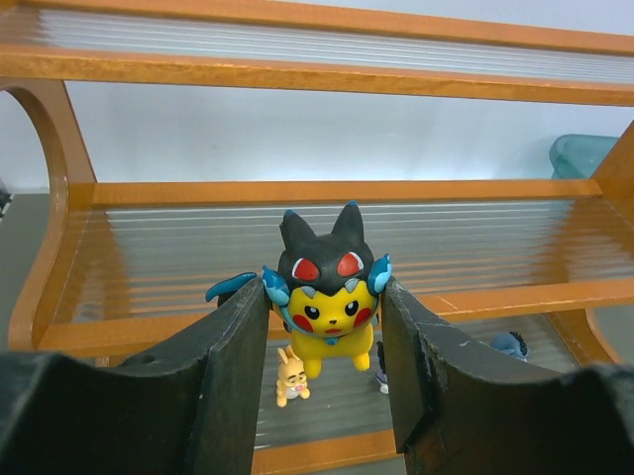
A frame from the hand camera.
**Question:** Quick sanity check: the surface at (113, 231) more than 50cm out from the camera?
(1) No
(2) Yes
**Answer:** 1

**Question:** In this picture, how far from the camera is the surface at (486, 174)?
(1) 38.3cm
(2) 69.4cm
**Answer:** 2

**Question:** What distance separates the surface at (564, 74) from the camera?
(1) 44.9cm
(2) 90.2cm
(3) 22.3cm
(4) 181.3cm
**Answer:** 3

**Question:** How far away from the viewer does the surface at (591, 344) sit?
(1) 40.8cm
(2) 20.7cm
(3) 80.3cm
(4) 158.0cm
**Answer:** 1

